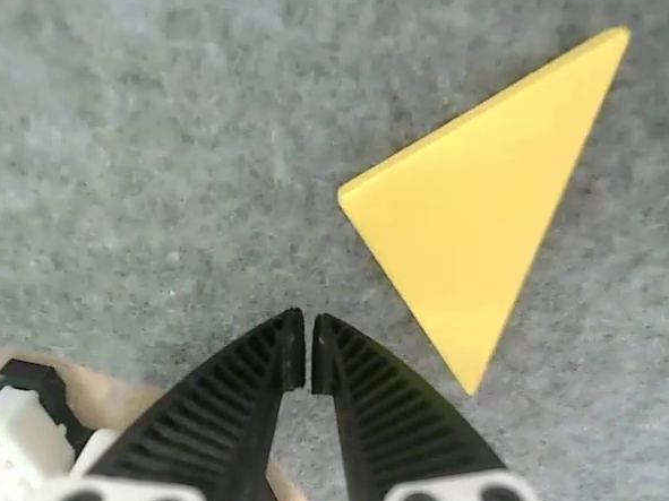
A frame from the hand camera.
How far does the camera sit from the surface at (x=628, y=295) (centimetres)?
Approximately 14.3 centimetres.
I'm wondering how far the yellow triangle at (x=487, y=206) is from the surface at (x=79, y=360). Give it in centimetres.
Approximately 12.6 centimetres.
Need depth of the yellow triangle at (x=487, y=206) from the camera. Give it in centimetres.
Approximately 12.7 centimetres.
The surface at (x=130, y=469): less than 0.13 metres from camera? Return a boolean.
True
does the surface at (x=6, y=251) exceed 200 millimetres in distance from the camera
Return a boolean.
False
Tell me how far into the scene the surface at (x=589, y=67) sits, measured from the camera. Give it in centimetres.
Approximately 11.1 centimetres.
